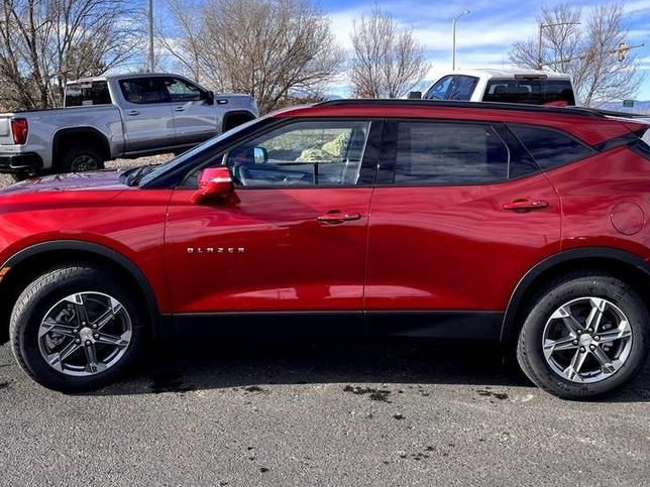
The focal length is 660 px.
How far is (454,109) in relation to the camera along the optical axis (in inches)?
155

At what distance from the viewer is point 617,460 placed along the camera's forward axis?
3.25 m

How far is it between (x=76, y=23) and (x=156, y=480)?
58.7 ft

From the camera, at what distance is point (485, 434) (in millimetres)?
3475

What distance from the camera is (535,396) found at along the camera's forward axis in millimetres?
3960

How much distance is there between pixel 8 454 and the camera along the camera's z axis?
318 cm

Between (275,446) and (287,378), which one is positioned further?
(287,378)

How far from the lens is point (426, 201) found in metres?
3.75

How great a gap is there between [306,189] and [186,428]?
57.4 inches

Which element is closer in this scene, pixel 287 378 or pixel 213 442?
pixel 213 442

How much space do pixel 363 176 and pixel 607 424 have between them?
191cm

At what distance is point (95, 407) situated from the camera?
368 cm

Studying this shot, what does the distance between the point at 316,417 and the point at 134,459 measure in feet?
3.22

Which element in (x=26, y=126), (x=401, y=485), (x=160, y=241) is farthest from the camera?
(x=26, y=126)

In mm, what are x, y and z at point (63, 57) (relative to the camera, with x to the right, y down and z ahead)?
(-7321, -5192, 18157)

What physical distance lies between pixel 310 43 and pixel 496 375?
25316 mm

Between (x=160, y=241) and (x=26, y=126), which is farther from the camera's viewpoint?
(x=26, y=126)

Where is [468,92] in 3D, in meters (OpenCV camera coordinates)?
(2.06, -2.17, 9.41)

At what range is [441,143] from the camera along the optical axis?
3878mm

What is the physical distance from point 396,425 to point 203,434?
1.02m

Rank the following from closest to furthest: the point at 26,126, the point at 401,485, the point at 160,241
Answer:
1. the point at 401,485
2. the point at 160,241
3. the point at 26,126

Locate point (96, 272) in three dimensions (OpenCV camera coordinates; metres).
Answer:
(-1.30, 0.17, 3.71)

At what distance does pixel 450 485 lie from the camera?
3001mm
